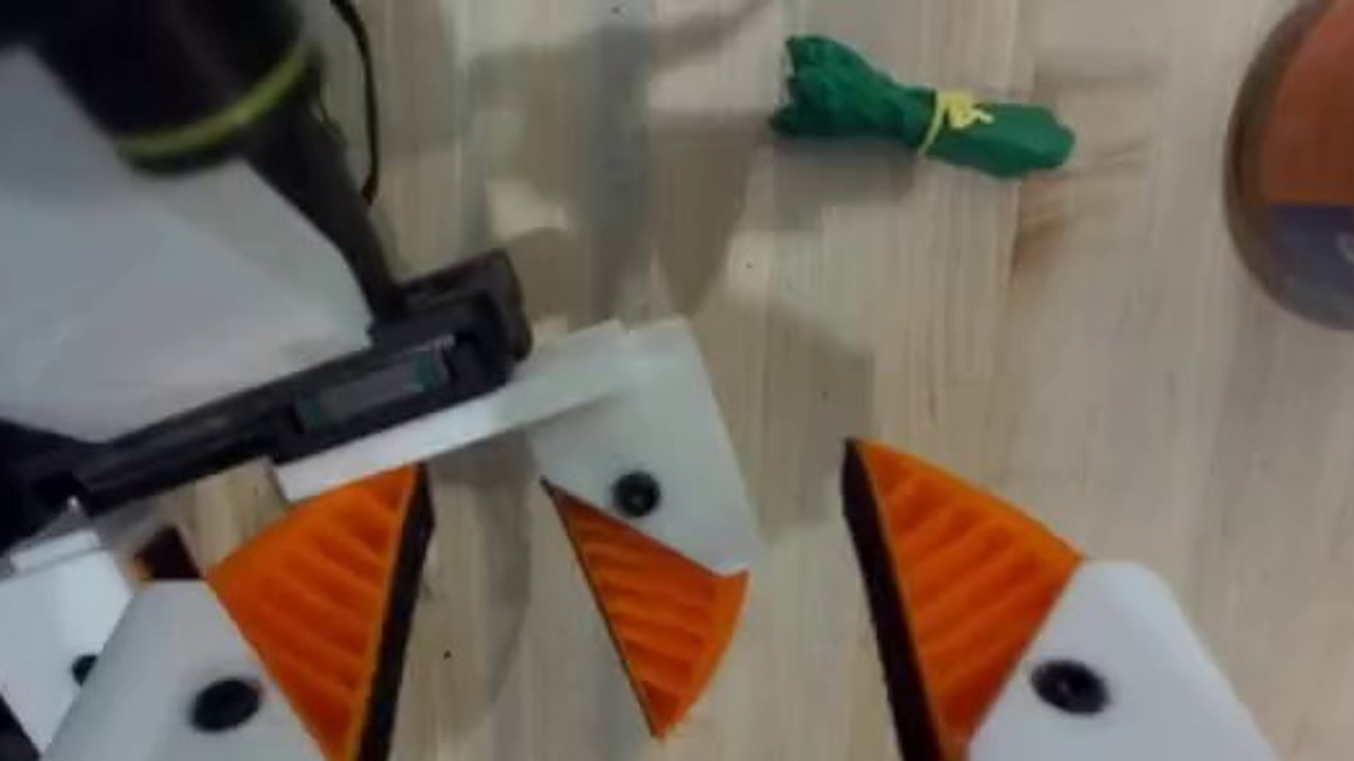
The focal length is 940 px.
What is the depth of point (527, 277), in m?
0.363
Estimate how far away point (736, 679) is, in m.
0.413
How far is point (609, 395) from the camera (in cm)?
19.3
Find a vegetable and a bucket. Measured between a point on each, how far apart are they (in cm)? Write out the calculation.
Vegetable: at (916, 117), depth ≈ 32.7 cm
Bucket: at (1344, 156), depth ≈ 28.4 cm
Gap across the image ≈ 11.9 cm
Depth gap = 32.7 - 28.4 = 4.3 cm
Straight-line distance = √(gap across the image² + depth gap²) = √(11.9² + 4.3²) = 12.7 cm
